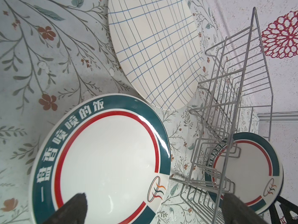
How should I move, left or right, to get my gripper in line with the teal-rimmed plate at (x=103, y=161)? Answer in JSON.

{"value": "left"}

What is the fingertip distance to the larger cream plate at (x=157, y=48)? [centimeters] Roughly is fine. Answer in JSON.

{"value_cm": 26}

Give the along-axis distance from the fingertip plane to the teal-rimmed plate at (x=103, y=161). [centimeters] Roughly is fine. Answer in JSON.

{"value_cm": 9}

